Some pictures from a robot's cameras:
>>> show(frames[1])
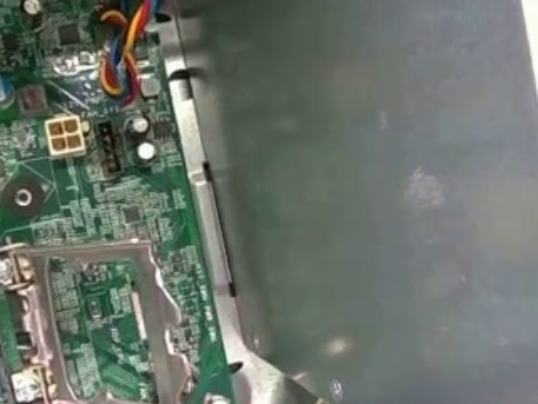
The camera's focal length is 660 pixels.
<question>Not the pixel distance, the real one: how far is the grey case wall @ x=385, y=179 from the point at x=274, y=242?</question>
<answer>2.5 inches</answer>
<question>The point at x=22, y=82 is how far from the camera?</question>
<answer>7.5 inches</answer>
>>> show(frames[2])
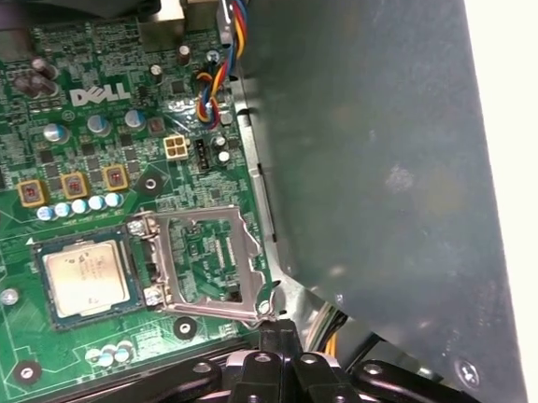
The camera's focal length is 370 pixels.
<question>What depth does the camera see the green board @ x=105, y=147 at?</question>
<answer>7.0 inches</answer>
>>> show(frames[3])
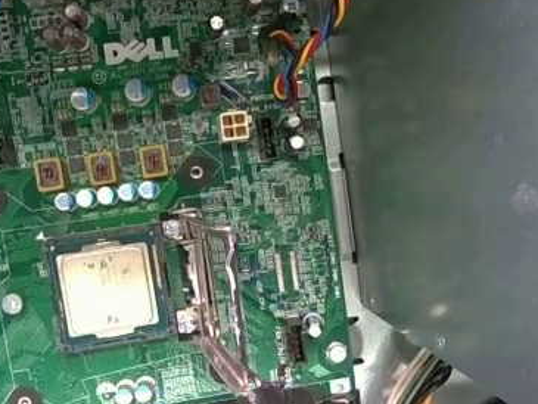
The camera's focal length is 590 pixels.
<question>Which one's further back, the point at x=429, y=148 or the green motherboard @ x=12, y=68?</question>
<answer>The green motherboard @ x=12, y=68</answer>
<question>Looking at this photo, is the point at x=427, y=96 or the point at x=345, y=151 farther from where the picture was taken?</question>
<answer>The point at x=345, y=151</answer>
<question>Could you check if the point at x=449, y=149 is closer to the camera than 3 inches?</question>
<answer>No</answer>
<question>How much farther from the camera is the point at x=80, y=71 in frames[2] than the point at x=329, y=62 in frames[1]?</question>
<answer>2.2 inches</answer>
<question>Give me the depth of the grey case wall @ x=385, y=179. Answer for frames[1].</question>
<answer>4.2 inches</answer>
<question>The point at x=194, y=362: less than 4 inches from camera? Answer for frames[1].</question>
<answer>No</answer>
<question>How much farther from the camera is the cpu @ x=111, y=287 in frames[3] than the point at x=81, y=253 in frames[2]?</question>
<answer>1.6 inches</answer>
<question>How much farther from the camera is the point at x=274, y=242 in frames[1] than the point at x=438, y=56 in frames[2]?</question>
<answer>4.0 inches</answer>
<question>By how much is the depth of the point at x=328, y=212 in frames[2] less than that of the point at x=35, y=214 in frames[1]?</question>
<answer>2.4 inches</answer>
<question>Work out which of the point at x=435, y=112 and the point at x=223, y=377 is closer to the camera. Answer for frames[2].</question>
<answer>The point at x=435, y=112</answer>
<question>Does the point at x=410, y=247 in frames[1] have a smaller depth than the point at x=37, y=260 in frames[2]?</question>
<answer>Yes</answer>
